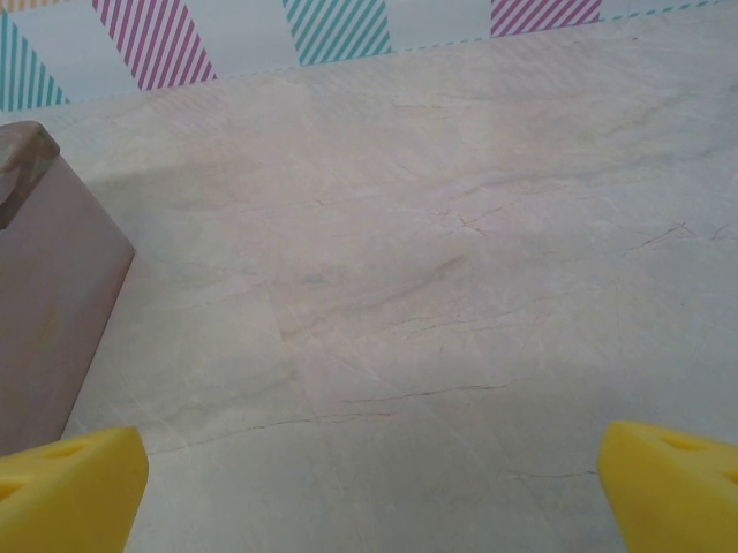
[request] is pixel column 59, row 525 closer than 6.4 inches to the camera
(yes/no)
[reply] Yes
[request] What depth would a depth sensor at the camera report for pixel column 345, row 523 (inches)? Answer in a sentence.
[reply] As far as I can tell, pixel column 345, row 523 is 6.0 inches from the camera.
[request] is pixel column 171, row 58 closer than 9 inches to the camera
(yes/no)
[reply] No
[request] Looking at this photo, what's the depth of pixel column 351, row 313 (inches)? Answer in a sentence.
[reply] The estimated depth of pixel column 351, row 313 from the camera is 8.3 inches.
